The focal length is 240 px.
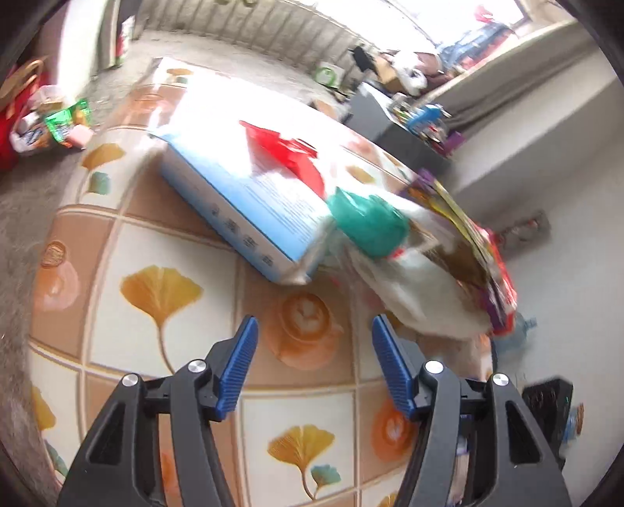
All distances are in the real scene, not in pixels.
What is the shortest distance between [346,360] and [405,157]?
1.08 m

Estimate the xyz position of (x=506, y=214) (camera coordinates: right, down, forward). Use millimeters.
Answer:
(1377, -342, 1268)

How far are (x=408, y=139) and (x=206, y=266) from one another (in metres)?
1.04

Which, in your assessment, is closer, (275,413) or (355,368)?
(275,413)

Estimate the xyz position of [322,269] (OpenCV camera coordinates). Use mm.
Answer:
(9, 7, 226)

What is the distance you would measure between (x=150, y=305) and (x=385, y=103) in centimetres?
113.1

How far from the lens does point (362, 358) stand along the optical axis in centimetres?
21.2

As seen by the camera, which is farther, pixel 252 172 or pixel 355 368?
pixel 355 368

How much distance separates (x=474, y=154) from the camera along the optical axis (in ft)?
3.44

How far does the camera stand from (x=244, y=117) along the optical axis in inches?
10.07

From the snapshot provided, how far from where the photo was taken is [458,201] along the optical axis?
1.22 metres

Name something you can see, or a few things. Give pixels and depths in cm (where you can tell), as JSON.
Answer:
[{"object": "dark cabinet", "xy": [397, 132], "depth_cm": 85.6}, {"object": "red wrapper", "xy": [284, 155], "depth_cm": 20.4}, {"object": "patterned tablecloth", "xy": [155, 273], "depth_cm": 14.3}, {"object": "blue-and-white box", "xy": [242, 206], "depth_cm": 15.9}, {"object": "white plastic bag", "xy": [421, 296]}, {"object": "green crumpled bag", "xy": [366, 222], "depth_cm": 17.6}]

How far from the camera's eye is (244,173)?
0.17 meters

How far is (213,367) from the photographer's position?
3.04 inches

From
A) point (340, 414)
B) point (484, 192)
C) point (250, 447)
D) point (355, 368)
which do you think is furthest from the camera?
point (484, 192)

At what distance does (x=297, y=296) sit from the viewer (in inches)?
7.95

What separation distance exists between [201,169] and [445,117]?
4.949 ft

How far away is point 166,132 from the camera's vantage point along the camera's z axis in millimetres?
158
